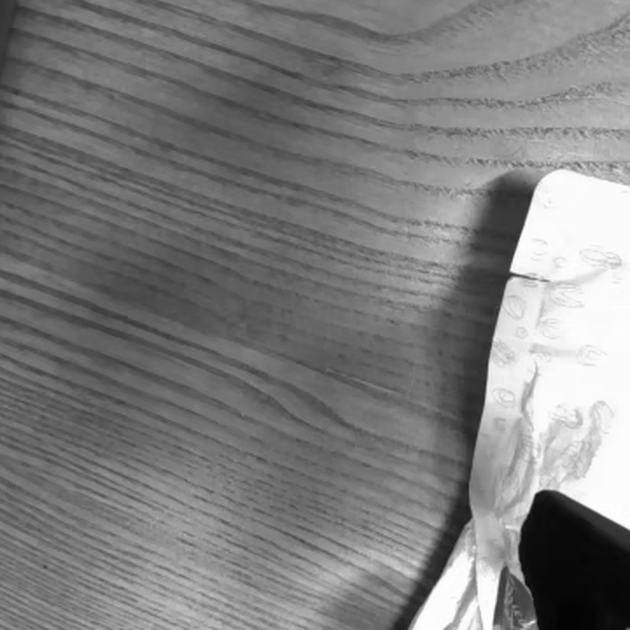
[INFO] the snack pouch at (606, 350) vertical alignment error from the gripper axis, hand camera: 0.4 inches up
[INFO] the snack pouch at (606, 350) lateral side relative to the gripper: right
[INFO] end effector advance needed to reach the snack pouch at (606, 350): 1.5 inches
